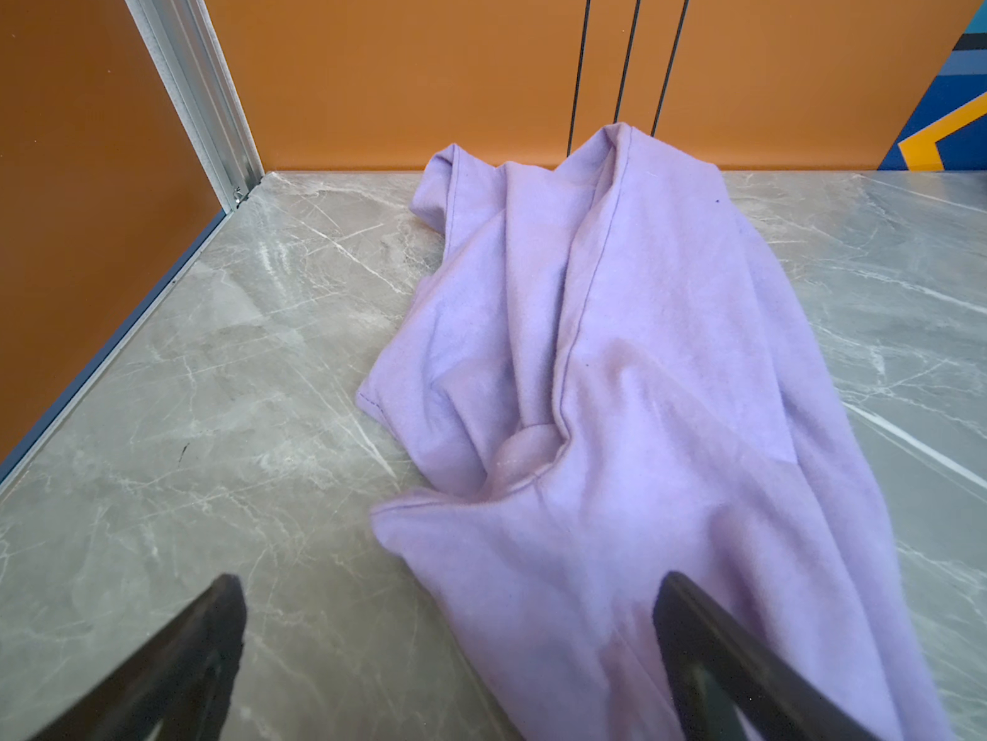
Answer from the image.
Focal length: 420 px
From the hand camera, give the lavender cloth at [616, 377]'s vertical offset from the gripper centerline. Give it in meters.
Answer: Nudge it 0.006 metres up.
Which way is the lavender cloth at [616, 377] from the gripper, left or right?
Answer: Confirmed: right.
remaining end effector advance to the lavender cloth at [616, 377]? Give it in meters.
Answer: Something like 0.083 metres.
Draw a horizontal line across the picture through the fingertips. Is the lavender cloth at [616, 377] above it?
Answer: Yes.
